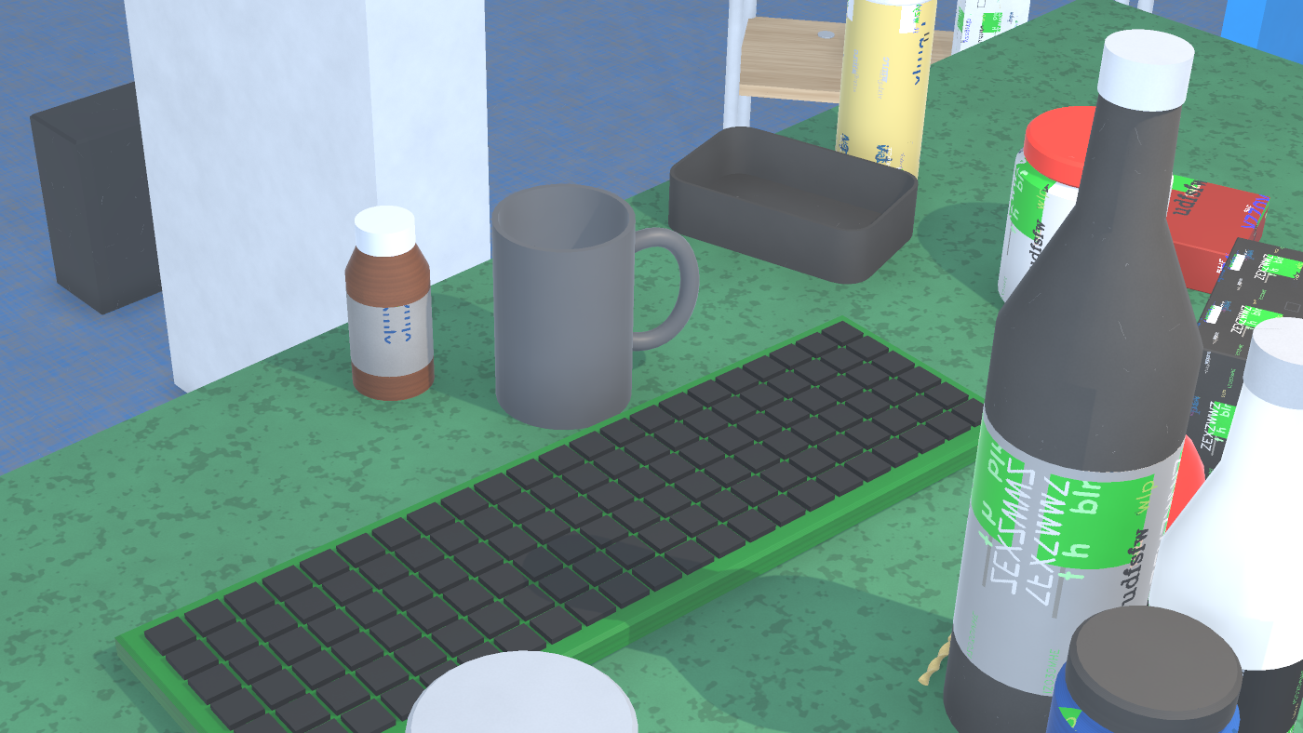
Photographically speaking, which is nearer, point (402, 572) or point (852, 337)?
point (402, 572)

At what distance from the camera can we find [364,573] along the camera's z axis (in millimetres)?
857

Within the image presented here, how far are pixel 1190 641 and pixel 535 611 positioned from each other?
30.0cm

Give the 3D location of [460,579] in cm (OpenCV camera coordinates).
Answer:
(-8.5, 9.4, 85.4)

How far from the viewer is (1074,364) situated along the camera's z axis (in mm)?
688

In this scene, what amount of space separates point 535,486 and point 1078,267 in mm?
325

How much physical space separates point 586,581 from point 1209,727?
316 mm

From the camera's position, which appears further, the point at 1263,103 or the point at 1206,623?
the point at 1263,103

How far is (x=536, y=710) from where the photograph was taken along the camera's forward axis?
25.88 inches

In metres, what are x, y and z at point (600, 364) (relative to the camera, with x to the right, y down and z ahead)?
(-0.025, -0.001, 0.968)

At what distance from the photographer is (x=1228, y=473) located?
2.149 feet

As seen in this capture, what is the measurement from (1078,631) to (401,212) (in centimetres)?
45.3

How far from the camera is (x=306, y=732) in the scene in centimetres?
77.1

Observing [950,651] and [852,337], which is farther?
[852,337]

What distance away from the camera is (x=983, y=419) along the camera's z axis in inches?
29.18

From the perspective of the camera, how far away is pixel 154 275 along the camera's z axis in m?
2.638

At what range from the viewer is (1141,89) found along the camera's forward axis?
2.129ft
